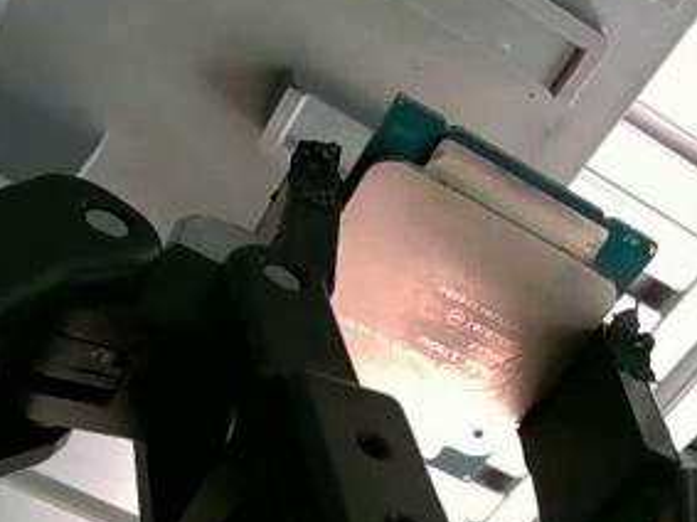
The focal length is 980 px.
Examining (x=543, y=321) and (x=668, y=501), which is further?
(x=543, y=321)

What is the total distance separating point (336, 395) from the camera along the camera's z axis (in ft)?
0.29

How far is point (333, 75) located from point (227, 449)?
0.532 feet

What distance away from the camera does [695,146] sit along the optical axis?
256 millimetres

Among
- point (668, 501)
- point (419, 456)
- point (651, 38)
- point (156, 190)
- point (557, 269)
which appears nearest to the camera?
point (419, 456)

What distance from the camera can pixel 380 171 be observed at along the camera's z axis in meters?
0.13

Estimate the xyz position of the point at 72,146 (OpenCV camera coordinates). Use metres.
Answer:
(-0.067, -0.028, 0.245)

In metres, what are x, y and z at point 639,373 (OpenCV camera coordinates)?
(0.042, 0.016, 0.138)

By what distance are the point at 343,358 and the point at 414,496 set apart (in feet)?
0.07

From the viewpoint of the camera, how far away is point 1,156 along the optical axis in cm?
22.4

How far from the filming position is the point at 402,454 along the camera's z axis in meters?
0.09

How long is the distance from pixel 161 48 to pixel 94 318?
15.2 cm

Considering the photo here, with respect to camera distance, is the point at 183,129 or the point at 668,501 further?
the point at 183,129

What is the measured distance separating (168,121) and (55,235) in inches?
6.07

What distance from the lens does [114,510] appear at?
323 mm

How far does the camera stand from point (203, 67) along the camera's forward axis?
9.63 inches

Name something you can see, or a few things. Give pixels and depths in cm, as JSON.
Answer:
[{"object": "cpu", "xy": [464, 296], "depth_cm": 14.2}]

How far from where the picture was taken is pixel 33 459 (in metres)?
0.10
